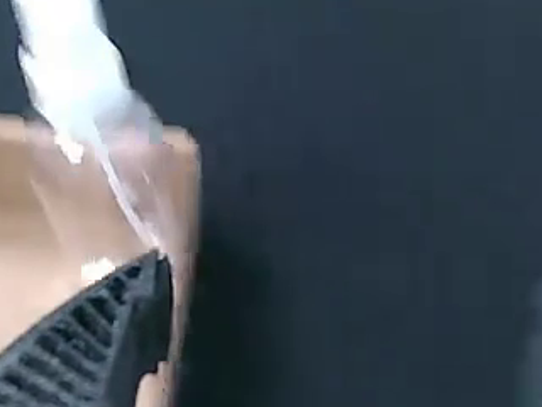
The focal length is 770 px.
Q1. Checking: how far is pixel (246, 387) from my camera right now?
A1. 10.4 in

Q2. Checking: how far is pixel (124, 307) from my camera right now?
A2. 4.4 in

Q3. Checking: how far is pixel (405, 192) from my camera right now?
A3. 11.8 in

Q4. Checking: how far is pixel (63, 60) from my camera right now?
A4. 7.1 in

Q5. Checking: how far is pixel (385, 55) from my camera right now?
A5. 13.0 in

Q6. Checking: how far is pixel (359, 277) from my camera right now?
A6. 11.1 in

